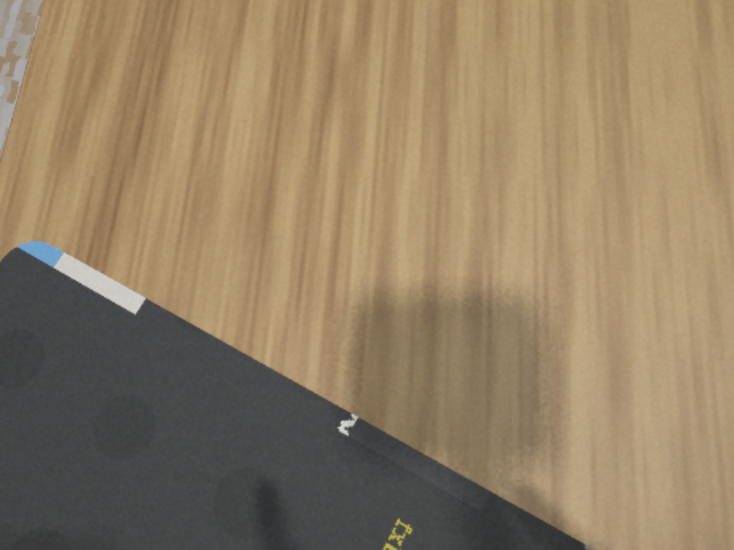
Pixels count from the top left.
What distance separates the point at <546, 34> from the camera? 252 mm
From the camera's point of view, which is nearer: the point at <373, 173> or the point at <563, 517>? the point at <563, 517>
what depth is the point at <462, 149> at 240 mm
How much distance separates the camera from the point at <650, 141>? 237 mm
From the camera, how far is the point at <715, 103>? 241 mm
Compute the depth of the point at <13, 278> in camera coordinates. 233 mm
